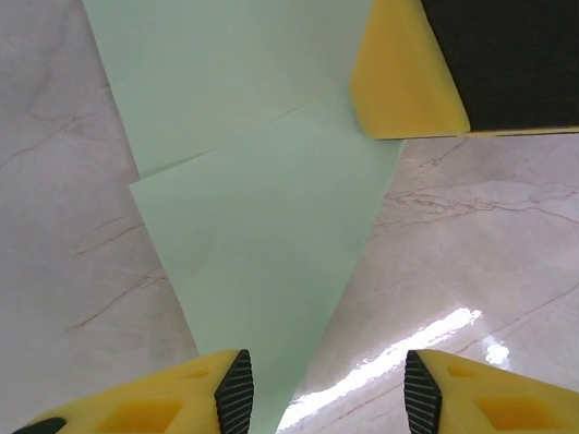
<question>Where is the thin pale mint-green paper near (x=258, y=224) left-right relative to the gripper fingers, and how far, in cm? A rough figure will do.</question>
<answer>2 cm to the left</answer>
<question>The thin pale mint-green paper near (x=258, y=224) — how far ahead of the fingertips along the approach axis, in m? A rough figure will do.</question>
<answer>approx. 0.05 m</answer>
